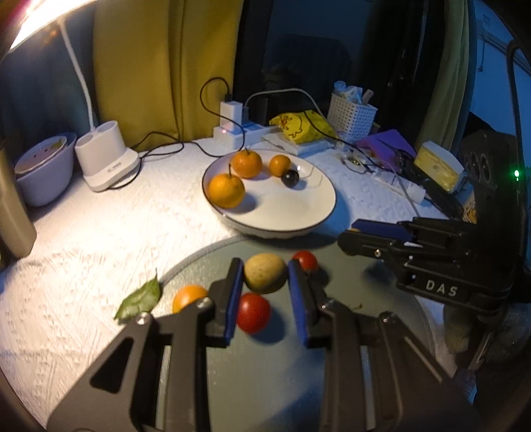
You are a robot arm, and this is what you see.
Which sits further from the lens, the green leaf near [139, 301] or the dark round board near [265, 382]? the green leaf
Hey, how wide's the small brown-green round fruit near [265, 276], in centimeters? 2.5 centimeters
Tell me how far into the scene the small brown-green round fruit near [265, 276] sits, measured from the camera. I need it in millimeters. 108 millimeters
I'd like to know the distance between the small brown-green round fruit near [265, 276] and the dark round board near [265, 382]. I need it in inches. 3.9 inches
